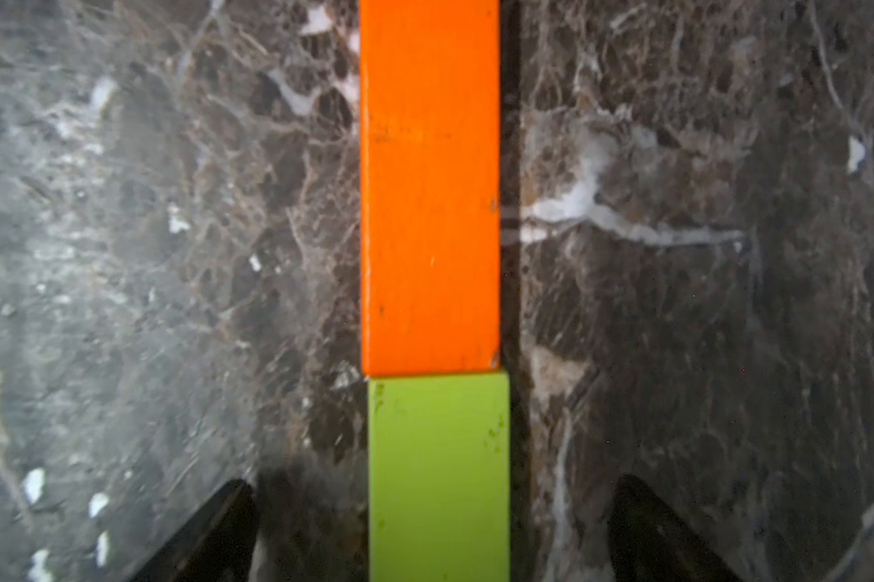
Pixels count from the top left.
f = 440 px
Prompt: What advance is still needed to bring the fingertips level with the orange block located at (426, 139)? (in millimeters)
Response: I'd say 27 millimeters.

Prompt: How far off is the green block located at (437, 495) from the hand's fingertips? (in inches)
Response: About 0.2 inches.

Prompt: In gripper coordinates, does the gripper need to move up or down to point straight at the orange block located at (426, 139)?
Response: You'd move up.

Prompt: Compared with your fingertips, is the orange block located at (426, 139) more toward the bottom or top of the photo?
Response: The orange block located at (426, 139) is closer to the top edge than the fingertips.

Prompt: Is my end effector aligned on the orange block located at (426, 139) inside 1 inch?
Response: No.

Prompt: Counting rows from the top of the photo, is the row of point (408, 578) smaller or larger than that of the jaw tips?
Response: The row number is larger for point (408, 578).

